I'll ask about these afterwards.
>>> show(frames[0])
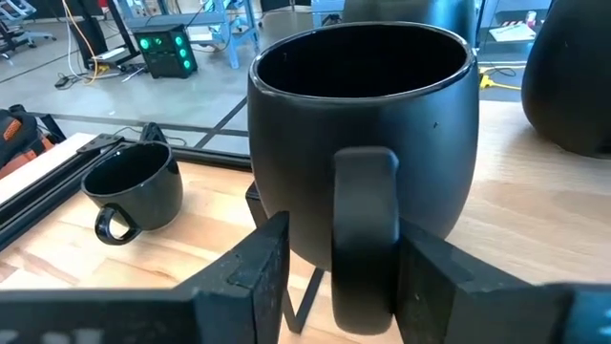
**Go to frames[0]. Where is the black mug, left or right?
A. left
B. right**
A

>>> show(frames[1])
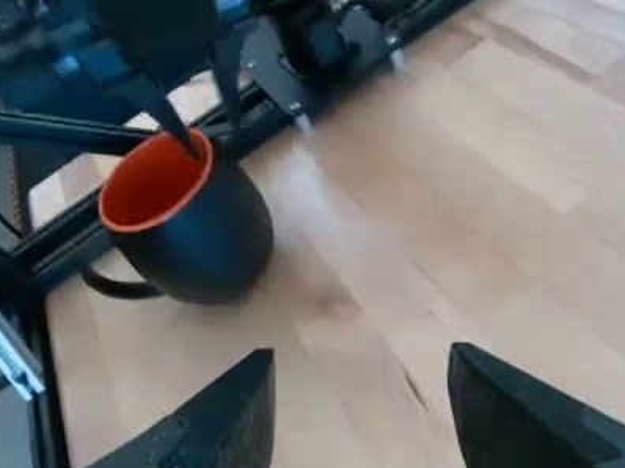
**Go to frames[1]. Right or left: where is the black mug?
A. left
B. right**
A

